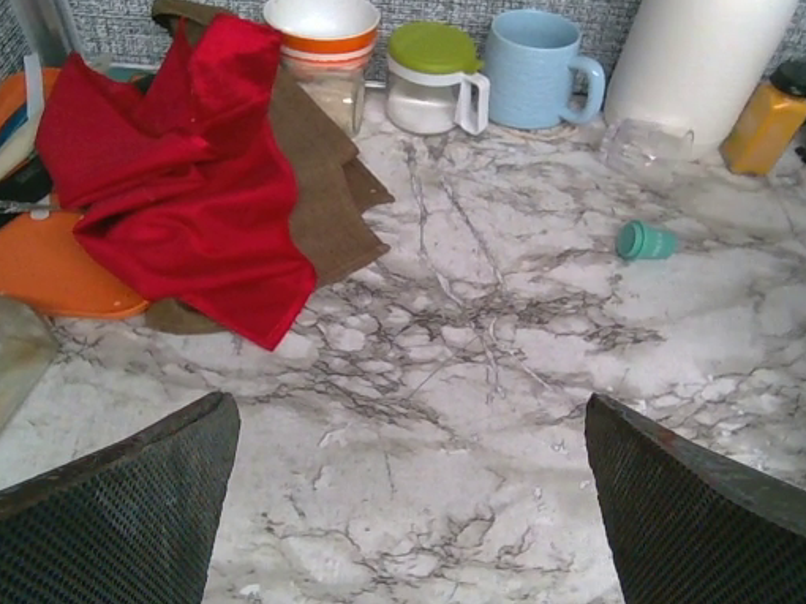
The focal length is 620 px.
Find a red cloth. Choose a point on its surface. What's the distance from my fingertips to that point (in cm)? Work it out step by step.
Where the fingertips would meet: pixel (389, 405), depth ≈ 15.0 cm
Red cloth: pixel (182, 177), depth ≈ 48.5 cm
Forward = object depth - fingertip depth = 48.5 - 15.0 = 33.5 cm
Right of the fingertips ≈ -17.7 cm
Down from the fingertips ≈ -13.8 cm
Straight-line distance = √(forward² + right² + down²) = √(33.5² + (-17.7)² + (-13.8)²) = 40.3 cm
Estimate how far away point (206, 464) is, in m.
0.129
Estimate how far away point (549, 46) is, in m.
0.630
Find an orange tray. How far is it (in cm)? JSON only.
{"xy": [30, 261], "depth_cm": 48.1}
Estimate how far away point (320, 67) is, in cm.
59.2
